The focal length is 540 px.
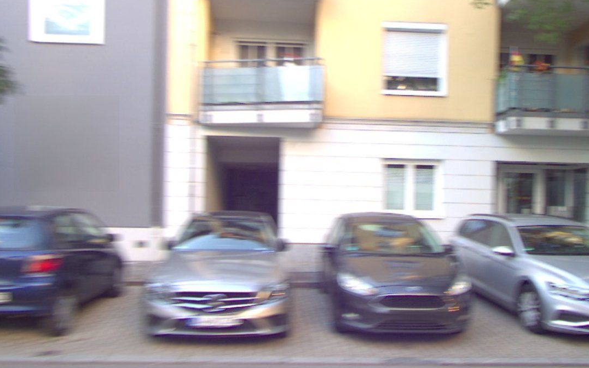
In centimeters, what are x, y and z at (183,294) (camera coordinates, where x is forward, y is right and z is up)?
(615, -127, -121)

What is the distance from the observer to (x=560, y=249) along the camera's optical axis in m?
8.84

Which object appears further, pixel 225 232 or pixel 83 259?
pixel 225 232

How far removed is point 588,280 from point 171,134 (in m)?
8.89

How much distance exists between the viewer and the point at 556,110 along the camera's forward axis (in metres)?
11.8

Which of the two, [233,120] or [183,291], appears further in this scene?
[233,120]

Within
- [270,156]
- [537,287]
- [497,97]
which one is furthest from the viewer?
[270,156]

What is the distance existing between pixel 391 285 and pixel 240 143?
388 inches

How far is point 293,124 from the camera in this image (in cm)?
1237

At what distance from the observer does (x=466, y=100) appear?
41.7 ft

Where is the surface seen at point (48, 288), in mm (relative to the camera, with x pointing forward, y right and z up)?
(6245, -2834, -1164)

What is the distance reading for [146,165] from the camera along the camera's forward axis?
40.4 ft

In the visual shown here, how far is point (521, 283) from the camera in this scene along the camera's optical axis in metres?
7.49

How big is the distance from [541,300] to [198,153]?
793cm

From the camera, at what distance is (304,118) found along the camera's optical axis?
1172cm

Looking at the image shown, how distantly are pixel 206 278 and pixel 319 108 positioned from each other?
264 inches

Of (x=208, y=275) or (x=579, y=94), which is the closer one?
(x=208, y=275)

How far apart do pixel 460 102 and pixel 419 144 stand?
132 centimetres

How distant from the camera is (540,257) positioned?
7.28m

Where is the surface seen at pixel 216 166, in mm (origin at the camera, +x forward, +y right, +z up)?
(15403, -2200, 466)

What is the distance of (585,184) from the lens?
1423 cm

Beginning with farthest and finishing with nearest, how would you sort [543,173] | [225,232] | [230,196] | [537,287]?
1. [230,196]
2. [543,173]
3. [225,232]
4. [537,287]

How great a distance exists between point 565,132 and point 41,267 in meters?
11.5
